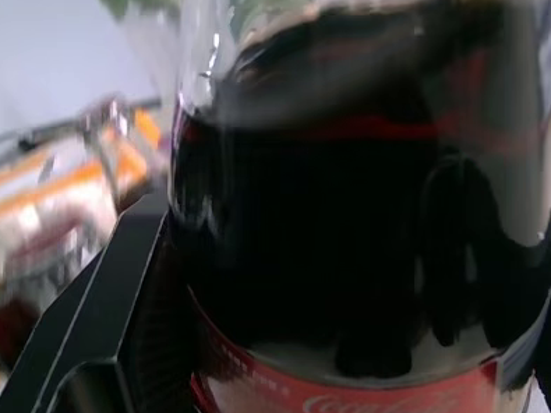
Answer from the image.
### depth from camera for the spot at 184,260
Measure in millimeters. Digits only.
70

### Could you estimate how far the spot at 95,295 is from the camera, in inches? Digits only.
2.5

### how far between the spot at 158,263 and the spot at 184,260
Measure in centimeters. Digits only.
0.3

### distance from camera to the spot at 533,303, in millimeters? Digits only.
65

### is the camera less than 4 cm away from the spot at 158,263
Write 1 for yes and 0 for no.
0

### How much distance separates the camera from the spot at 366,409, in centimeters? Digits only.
6.3

